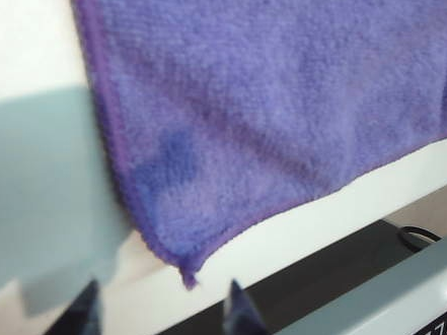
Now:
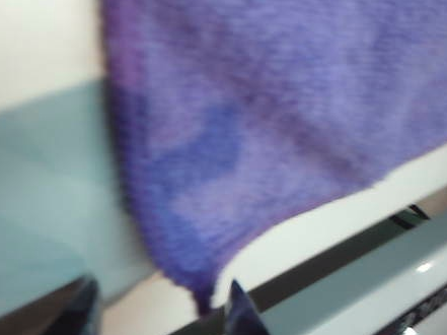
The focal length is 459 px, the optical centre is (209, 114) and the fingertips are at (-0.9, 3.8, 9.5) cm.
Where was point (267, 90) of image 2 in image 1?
[216, 106]
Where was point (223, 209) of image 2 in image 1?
[203, 207]
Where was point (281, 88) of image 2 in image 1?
[226, 104]
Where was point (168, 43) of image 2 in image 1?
[133, 74]
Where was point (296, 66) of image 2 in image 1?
[234, 86]
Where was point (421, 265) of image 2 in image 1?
[431, 285]
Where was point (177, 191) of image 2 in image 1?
[160, 190]
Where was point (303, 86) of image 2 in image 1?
[244, 101]
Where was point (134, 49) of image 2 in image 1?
[109, 79]
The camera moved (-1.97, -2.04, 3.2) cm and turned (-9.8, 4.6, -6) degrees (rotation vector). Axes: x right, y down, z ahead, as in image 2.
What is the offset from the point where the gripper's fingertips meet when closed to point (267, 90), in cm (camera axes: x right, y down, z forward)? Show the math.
In image 1: (216, 106)
Lens distortion: small
Corrected for the turn = (216, 106) rotated by (9.8, -4.6, 6) degrees = (184, 25)
Disparity in x = 184 - 267 = -83 px
Pixels from centre = 184 - 209 = -25 px
Depth = (focal length × move right - pixels from centre × move ahead) / disparity = (459 × (-1.97) - (-25) × 3.2) / (-83) = (-904.23 - (-80)) / (-83) = -824.23 / (-83) = 9.9 cm
Right of the camera = (x - centre x) × depth / focal length = (267 - 209) × 9.9 / 459 = 1.3 cm
Down from the camera = (y - centre y) × depth / focal length = (90 - 114) × 9.9 / 459 = -0.5 cm
Offset = (right, down, depth) - fingertips = (1.3, -0.5, 9.9) - (-0.9, 3.8, 9.5) = (2.2, -4.3, 0.4) cm
Between the fingers? no
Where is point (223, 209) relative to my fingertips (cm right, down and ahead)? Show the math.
In image 1: (203, 207)
Lens distortion: small
Corrected for the turn = (203, 207) rotated by (9.8, -4.6, 6) degrees = (161, 125)
Disparity in y = 125 - 209 = -84 px
Pixels from centre = 125 - 114 = 11 px
Depth = (focal length × move down - pixels from centre × move ahead) / disparity = (459 × (-2.04) - 11 × 3.2) / (-84) = (-936.36 - 35.2) / (-84) = -971.56 / (-84) = 11.6 cm
Right of the camera = (x - centre x) × depth / focal length = (223 - 209) × 11.6 / 459 = 0.4 cm
Down from the camera = (y - centre y) × depth / focal length = (209 - 114) × 11.6 / 459 = 2.4 cm
Offset = (right, down, depth) - fingertips = (0.4, 2.4, 11.6) - (-0.9, 3.8, 9.5) = (1.3, -1.4, 2.1) cm
Between the fingers? no
